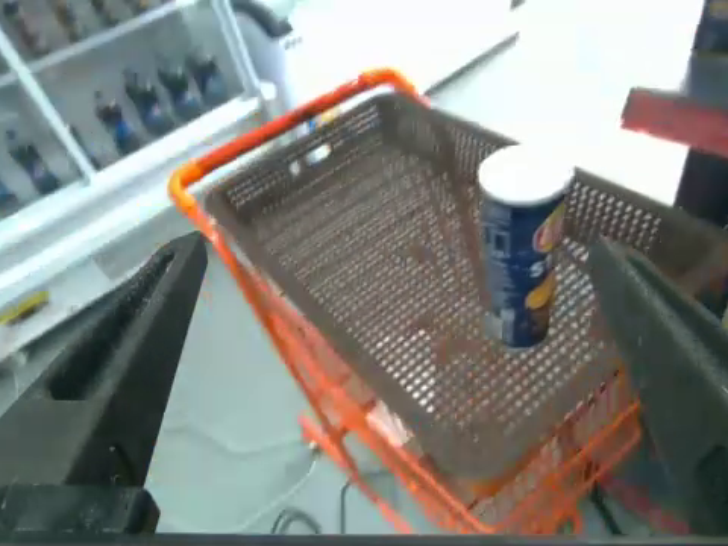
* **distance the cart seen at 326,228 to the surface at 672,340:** 0.635 meters
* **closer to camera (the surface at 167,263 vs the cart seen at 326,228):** the surface at 167,263
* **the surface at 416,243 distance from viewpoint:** 0.657 meters
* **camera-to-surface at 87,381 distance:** 0.088 meters
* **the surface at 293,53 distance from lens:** 1.689 meters
